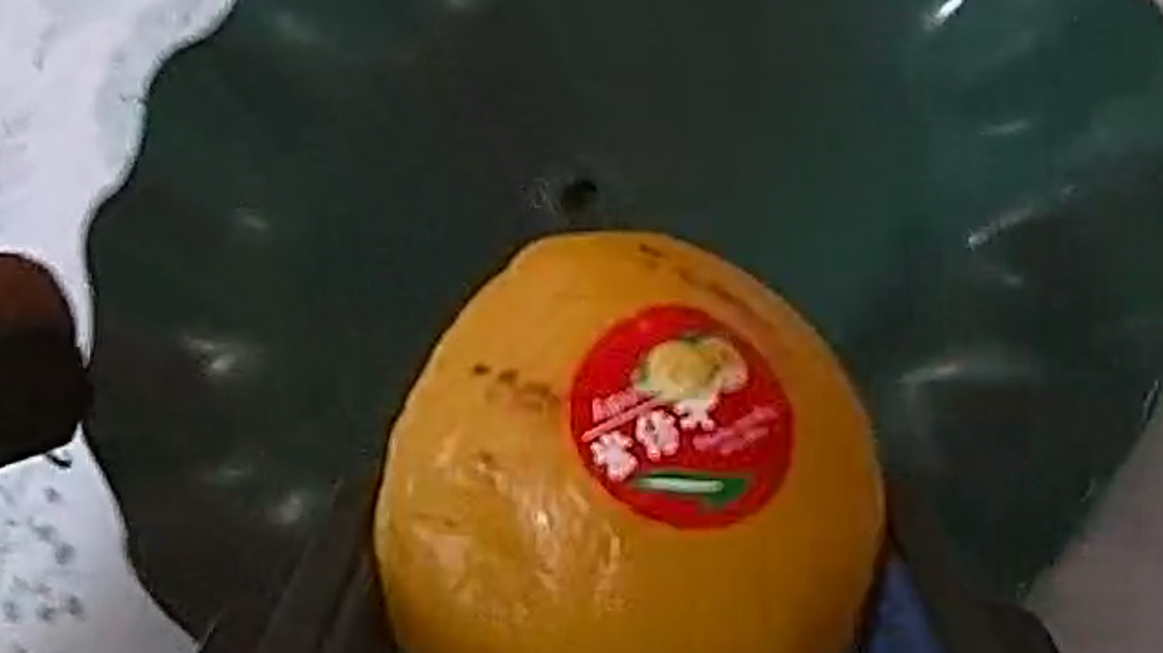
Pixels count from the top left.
I'm curious, which is larger in real life, the red sticker at [677, 406] or the orange at [626, 505]?
Options: the orange | the red sticker
the orange

On the screen, which way vertically is the orange at [626, 505] from the dark green scalloped plate at [760, 17]? Up or down?
Options: up | down
down

To get to the red sticker at [677, 406], what vertical direction in the photo does the dark green scalloped plate at [760, 17] need to move in?
Options: down | up
down

Please say which way the dark green scalloped plate at [760, 17] must be moved horizontally for it to be centred in this photo.
Options: right | left
left

Can you tell whether the dark green scalloped plate at [760, 17] is farther from the camera or closer to it than the orange at [626, 505]?
Options: closer | farther
farther

The dark green scalloped plate at [760, 17] is fixed. To meet it, should the red sticker at [677, 406] go farther from the camera or closer to the camera? Reply with one of those two words.
Options: farther | closer
farther

